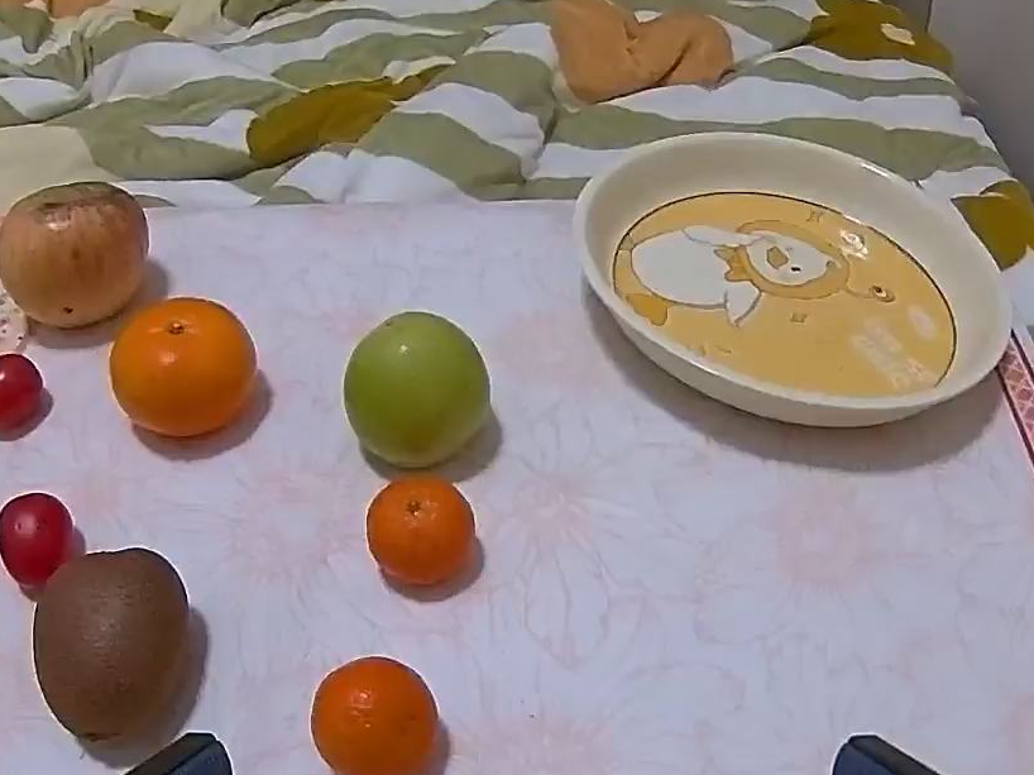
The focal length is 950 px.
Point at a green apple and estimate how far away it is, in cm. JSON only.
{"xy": [417, 383], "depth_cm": 32.0}
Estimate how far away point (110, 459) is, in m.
0.349
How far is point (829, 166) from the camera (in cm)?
44.5
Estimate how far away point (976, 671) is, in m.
0.301
